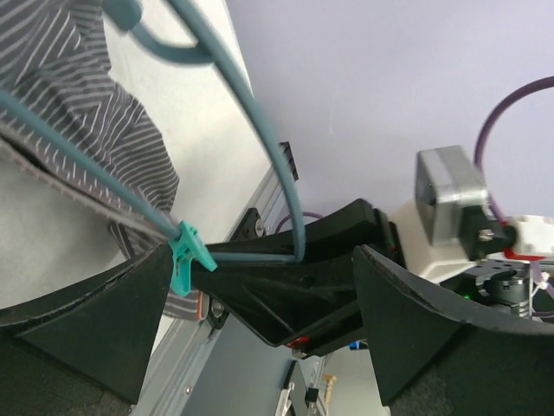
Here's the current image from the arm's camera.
> Laying a cloth over one half of the frame, left or right, which half leaves the teal clothespin at column 189, row 247 uncovered?
(A) left
(B) right
B
> Using clock directions with 12 straight ahead, is the cloth at column 54, row 60 nearer 3 o'clock or 9 o'clock for someone in front of the camera facing it?
(A) 3 o'clock
(B) 9 o'clock
A
> Counting pixel columns from the left edge, does the cloth at column 54, row 60 come after the middle column?
(A) no
(B) yes
A
